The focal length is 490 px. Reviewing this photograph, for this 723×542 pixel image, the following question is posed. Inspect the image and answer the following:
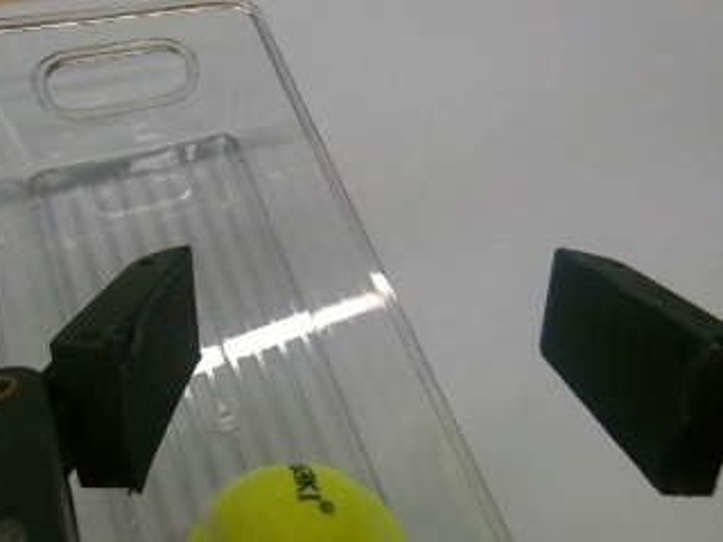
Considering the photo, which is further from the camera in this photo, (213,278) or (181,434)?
(213,278)

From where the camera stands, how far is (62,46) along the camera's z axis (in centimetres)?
15.6

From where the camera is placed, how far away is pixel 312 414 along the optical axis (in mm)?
197

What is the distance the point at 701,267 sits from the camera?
11.09 inches

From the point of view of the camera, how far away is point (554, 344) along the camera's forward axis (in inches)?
4.09

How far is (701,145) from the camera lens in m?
0.32

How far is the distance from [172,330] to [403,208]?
17.6 centimetres

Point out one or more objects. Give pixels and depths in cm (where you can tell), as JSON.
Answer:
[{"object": "ball", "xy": [299, 504]}, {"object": "ribbed tray floor", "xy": [123, 213], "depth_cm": 20.9}]

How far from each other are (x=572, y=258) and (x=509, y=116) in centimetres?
21.6

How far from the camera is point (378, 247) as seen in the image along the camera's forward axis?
235 millimetres

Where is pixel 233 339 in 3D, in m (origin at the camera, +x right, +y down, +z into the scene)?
(-0.053, 0.029, 0.201)

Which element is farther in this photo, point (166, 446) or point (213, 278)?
point (213, 278)

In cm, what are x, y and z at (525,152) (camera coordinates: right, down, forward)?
(9.1, -6.6, 28.2)

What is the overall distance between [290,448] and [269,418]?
14 millimetres

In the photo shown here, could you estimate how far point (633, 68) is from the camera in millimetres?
336

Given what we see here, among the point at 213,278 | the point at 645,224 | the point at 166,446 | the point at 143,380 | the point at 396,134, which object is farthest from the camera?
the point at 645,224

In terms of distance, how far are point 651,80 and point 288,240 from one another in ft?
0.90

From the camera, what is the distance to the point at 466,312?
9.14 inches
